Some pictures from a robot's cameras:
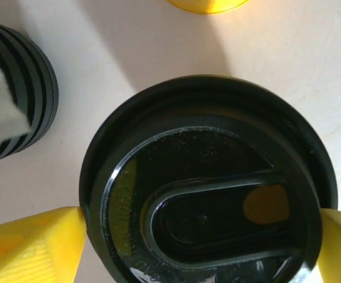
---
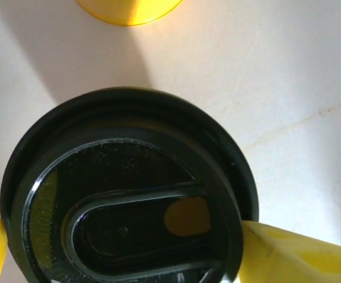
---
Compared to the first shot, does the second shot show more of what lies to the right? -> yes
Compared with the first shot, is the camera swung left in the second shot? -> no
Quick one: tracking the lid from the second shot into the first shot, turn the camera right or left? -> right
